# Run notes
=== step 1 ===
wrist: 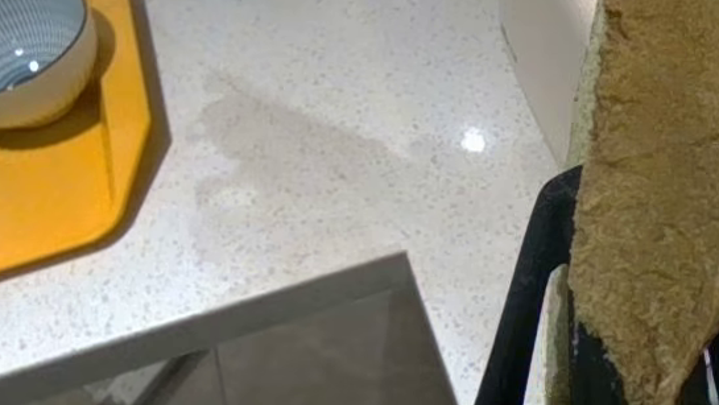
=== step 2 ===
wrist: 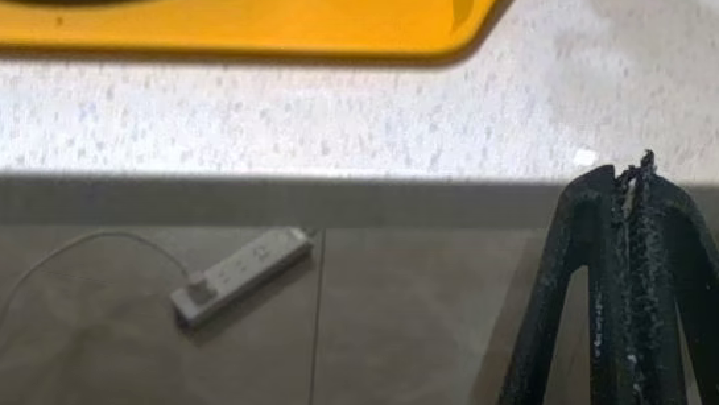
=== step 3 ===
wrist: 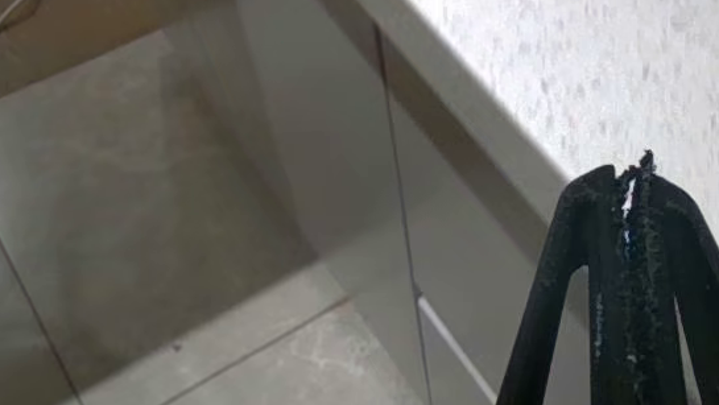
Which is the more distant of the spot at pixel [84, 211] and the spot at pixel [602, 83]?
spot at pixel [84, 211]

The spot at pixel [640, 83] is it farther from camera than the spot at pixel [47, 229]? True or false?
false

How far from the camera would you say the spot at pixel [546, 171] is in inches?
11.6

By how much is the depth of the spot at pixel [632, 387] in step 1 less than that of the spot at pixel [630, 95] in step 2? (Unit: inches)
12.5

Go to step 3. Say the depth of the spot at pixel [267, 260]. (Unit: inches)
49.2

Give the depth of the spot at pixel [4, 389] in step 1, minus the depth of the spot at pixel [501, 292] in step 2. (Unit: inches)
-30.2

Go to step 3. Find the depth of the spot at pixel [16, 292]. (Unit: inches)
50.1

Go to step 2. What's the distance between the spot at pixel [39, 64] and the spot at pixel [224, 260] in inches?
36.2

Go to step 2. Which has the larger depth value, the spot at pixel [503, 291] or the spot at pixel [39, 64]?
spot at pixel [503, 291]

